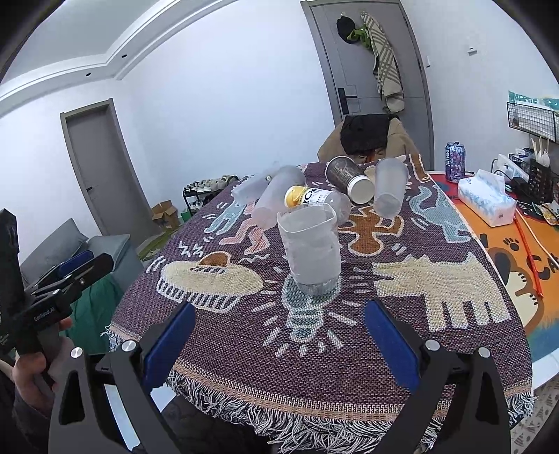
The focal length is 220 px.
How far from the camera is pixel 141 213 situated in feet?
8.048

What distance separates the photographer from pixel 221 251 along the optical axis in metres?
0.420

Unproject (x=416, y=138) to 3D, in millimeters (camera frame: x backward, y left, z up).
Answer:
(-1430, -1186, 873)

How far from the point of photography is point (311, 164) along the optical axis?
678 millimetres

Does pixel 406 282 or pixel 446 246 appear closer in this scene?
pixel 406 282

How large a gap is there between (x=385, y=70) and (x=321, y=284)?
175.3cm

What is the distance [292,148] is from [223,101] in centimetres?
82.9

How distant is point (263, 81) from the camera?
151.8cm

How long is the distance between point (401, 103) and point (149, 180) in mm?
2979

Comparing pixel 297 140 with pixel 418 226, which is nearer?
pixel 418 226

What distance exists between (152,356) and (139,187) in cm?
308.5

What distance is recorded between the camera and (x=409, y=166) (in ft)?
1.756

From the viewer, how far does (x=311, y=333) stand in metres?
0.224

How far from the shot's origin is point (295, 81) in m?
1.466

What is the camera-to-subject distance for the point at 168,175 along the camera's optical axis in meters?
2.323

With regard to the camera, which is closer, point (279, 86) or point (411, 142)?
point (411, 142)

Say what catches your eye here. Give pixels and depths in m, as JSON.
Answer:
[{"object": "woven tablecloth", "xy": [349, 349], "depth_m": 0.193}]

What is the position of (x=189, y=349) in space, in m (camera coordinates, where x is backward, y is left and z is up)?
(-0.232, 0.116, -0.142)
